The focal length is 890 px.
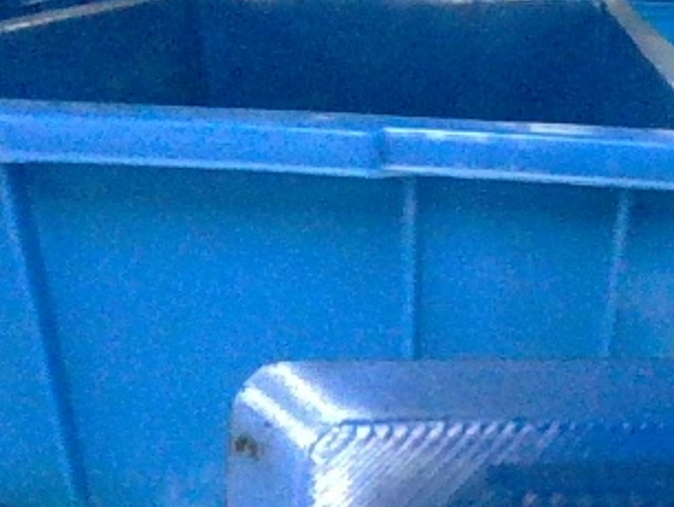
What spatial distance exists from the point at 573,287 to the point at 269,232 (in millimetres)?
99

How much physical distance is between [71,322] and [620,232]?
7.50 inches

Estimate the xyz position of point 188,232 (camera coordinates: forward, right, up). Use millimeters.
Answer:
(299, -47, 6)

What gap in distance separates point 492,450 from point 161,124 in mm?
223

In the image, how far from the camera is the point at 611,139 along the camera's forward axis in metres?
0.258

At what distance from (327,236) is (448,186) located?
0.139 ft

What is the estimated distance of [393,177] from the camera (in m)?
0.277

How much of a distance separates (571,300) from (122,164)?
149 mm

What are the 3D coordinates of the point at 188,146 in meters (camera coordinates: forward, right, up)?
(0.276, -0.043, 0.030)

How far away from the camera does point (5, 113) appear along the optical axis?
289mm

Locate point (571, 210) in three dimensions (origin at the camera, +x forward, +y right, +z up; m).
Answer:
(0.273, 0.073, 0.013)

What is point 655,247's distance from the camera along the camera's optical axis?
0.900 ft

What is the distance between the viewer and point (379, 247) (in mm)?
288

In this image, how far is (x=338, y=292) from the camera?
0.298 meters

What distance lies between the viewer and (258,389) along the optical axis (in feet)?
0.258

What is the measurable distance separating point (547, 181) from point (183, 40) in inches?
20.54

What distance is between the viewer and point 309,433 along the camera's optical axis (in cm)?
7.3

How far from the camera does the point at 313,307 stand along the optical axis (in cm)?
30.2
